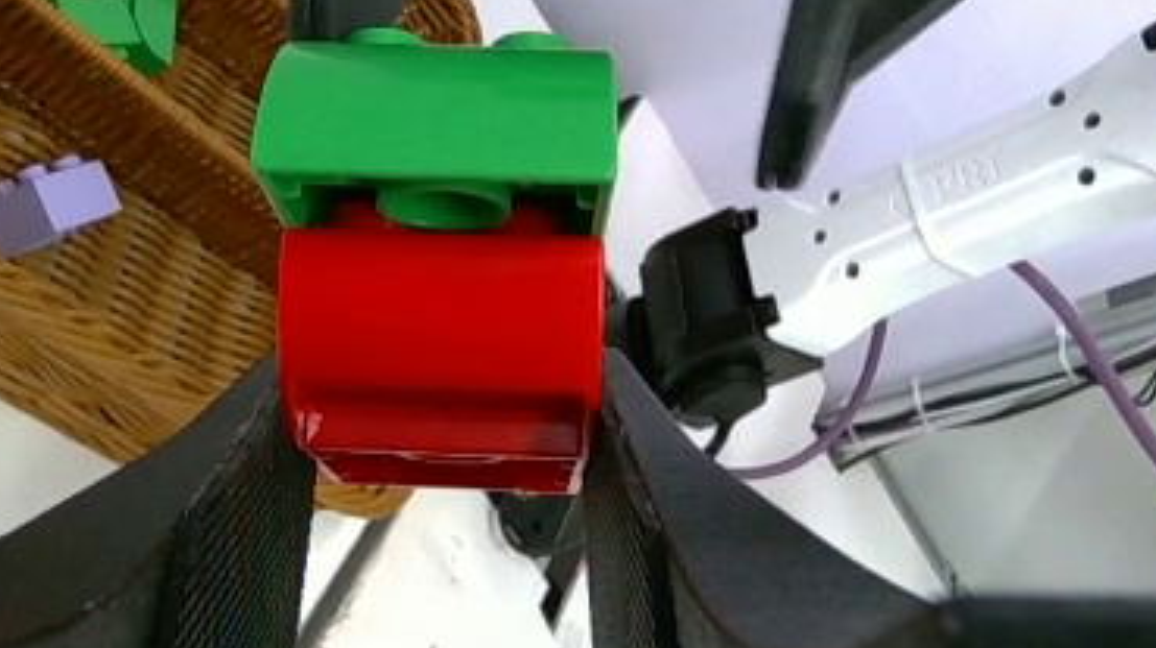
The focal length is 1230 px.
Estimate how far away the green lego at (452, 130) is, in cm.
11.0
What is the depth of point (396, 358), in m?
0.12
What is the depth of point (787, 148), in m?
0.12
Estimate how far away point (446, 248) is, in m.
0.12
